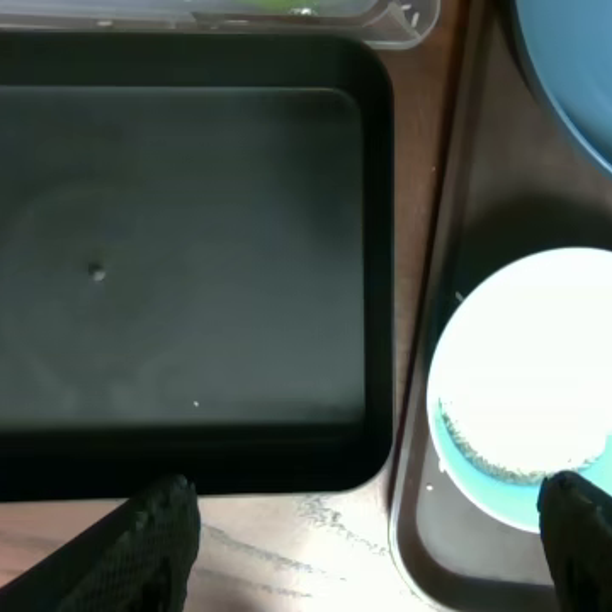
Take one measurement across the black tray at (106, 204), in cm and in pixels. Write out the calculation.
True size ≈ 19.5 cm
Opposite edges: (104, 34), (104, 497)
Size in pixels = 497 − 34 = 463 px
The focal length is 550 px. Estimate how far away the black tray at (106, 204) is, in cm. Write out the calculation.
Distance from the camera = focal length × true size ÷ size in pixels = 550 × 19.5 ÷ 463 = 23.2 cm
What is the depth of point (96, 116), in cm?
25.0
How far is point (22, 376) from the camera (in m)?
0.259
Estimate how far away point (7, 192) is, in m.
0.251
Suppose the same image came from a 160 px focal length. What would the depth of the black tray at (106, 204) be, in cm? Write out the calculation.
Distance from the camera = focal length × true size ÷ size in pixels = 160 × 19.5 ÷ 463 = 6.7 cm
